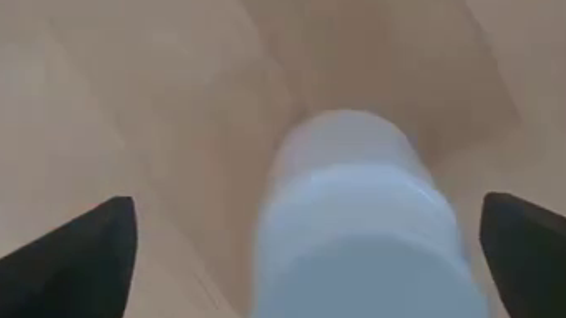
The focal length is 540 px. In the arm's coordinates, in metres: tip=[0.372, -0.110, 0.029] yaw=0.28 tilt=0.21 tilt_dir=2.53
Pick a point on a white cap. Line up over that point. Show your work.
White cap: pixel (367, 288)
Going straight down, the gripper lands at: (308, 222)
Gap right in the picture: about 0.009 m
Gap up in the picture: about 0.004 m
Picture right, in the arm's axes = (cos(yaw), sin(yaw)) = (cos(0.28), sin(0.28)) = (0.961, 0.276)
Picture up, in the arm's axes = (-sin(yaw), cos(yaw)) = (-0.276, 0.961)
Move = gap right * picture right + gap up * picture up = 0.009 * (0.961, 0.276) + 0.004 * (-0.276, 0.961) = (0.008, 0.006) m
Goal = tip + move = (0.372, -0.110) + (0.008, 0.006) = (0.380, -0.104) m
Distance to move = sqrt(0.008^2 + 0.006^2) = 0.010 m
Lined up before moving (within 0.02 m)? 0.010 < 0.02, so yes
